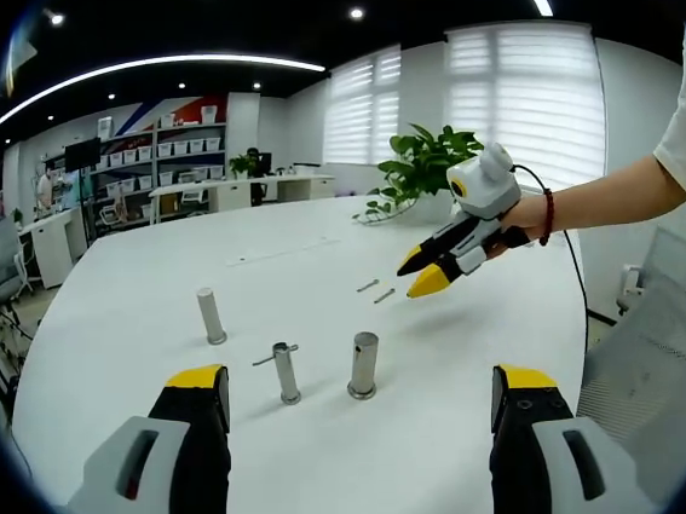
Question: How much more depth does point column 451, row 305 have than point column 490, row 331? (in inches)
Answer: 2.6 inches

